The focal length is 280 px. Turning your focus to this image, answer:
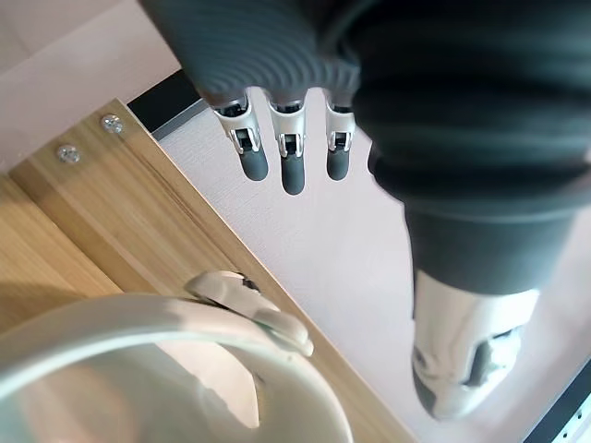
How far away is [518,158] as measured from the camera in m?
0.049

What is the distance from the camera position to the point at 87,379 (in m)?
0.082

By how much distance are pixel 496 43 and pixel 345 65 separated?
0.030m

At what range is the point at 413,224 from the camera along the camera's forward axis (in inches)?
2.65

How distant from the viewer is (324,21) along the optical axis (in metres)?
0.053

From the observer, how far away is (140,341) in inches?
3.17

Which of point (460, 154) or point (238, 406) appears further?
point (238, 406)

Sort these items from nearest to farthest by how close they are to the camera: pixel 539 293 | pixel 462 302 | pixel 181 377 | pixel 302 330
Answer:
1. pixel 462 302
2. pixel 302 330
3. pixel 181 377
4. pixel 539 293

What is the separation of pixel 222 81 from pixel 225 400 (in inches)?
5.60

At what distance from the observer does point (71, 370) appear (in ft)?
0.263

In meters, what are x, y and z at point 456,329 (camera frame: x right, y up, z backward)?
(0.040, -0.026, -0.072)

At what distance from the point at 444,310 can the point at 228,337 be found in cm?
6.2

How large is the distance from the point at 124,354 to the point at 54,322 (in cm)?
2.2

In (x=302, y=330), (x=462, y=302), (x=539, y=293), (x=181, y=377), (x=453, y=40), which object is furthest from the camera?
(x=539, y=293)

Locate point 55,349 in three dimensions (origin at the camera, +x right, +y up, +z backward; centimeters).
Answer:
(-5.1, -2.5, -5.7)

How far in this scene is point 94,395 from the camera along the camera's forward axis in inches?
3.29

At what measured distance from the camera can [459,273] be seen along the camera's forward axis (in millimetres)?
64

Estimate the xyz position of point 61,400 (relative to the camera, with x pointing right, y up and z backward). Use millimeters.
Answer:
(-70, -50, -80)

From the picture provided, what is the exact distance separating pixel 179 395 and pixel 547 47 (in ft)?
0.556

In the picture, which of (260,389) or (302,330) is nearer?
(302,330)

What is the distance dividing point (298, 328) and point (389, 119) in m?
0.067

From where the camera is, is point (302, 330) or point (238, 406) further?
point (238, 406)

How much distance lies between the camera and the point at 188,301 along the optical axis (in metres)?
0.092
